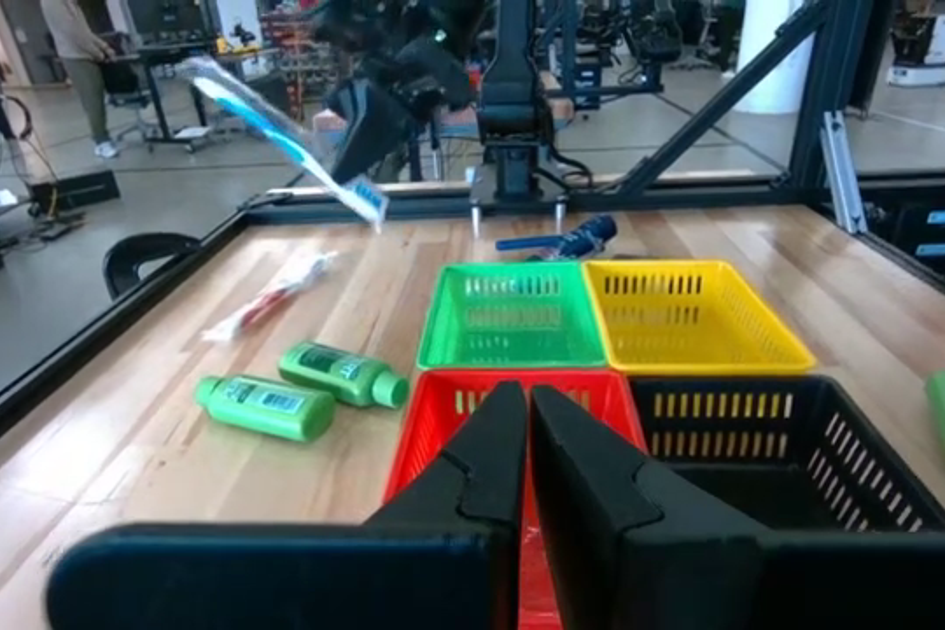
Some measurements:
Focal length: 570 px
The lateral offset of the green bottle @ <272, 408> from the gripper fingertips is 14 cm to the left.
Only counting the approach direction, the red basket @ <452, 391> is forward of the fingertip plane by 19 cm.
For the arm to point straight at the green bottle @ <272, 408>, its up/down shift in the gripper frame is 12 cm down.
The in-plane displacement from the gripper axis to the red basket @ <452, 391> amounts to 2 cm to the left and 9 cm down.
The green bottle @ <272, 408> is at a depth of 36 cm.
